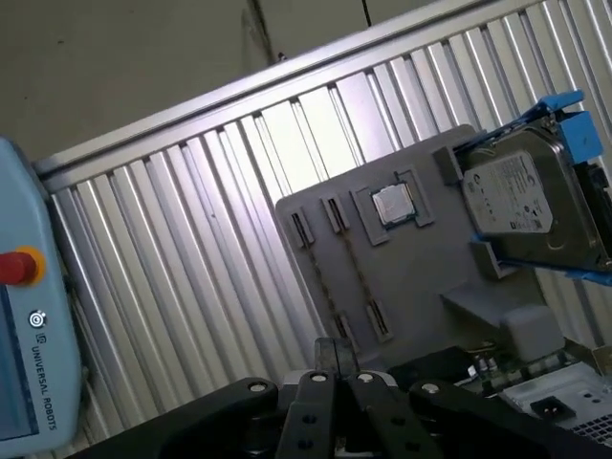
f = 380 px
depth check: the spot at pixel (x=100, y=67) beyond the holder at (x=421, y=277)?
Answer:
Yes
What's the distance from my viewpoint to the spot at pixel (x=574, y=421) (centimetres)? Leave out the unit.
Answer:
31.4
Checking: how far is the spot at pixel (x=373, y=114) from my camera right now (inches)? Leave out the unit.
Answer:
14.5
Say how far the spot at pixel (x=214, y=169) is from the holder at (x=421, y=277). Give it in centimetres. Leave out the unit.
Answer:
22.8
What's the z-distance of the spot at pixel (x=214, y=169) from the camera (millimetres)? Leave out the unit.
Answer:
374
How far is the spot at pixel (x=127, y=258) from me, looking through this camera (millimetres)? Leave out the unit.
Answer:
377
